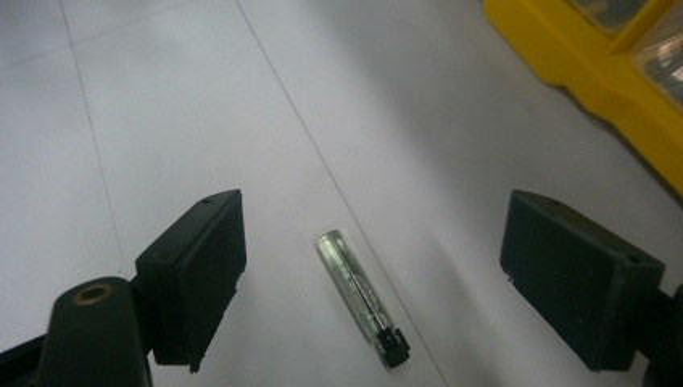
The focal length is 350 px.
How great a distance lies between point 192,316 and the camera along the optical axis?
0.219 ft

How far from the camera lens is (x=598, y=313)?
67 mm

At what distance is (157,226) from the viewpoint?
0.149 metres

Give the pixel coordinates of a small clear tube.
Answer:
[361,297]

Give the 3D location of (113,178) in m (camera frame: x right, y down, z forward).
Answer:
(-0.104, -0.007, 0.159)

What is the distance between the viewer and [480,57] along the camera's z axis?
175 mm

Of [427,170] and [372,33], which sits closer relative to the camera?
[427,170]

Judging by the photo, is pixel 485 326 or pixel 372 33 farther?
pixel 372 33

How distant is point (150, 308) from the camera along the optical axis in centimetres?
6.5

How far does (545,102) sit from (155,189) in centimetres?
18.3

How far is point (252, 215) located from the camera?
14.9 centimetres

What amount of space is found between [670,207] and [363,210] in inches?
4.87

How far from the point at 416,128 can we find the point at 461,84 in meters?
0.034

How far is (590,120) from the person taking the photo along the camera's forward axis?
15.7 centimetres

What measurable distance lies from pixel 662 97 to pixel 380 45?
0.119 meters

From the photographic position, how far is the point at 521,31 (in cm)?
16.3

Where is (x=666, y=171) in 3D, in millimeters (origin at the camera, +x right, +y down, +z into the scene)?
(124, -8, 133)

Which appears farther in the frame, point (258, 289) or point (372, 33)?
point (372, 33)
